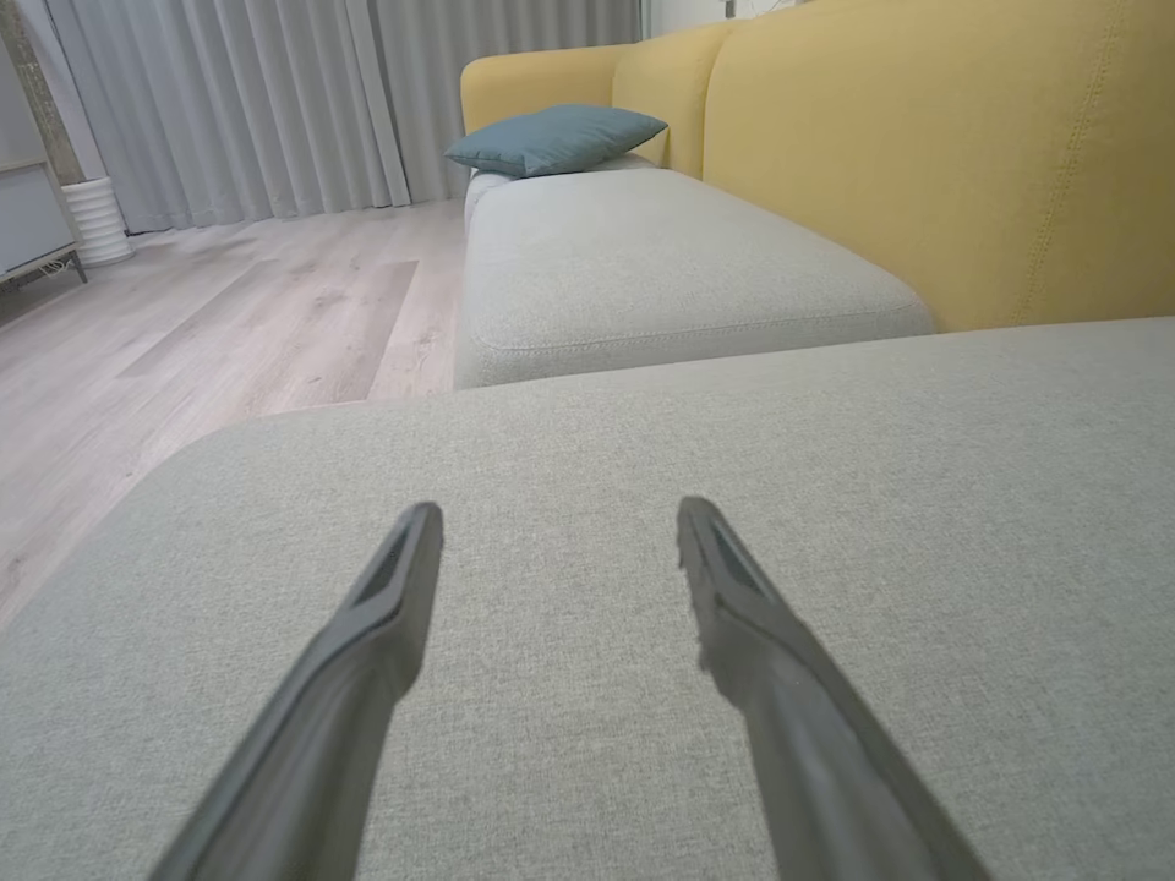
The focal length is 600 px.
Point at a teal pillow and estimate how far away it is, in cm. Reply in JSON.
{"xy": [564, 138], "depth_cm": 157.7}
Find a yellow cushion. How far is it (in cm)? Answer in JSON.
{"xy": [1043, 151], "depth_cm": 56.2}
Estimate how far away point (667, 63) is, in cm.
169.5
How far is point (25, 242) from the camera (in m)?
2.188
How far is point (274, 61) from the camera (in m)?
3.058
